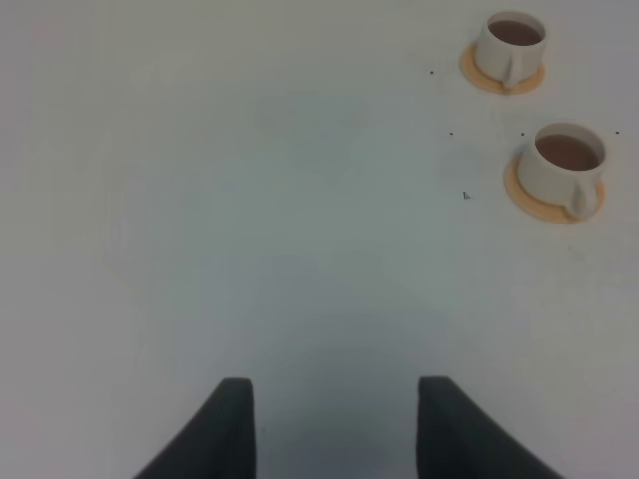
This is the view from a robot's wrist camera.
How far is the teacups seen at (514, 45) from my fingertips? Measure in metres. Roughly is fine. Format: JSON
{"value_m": 0.38}
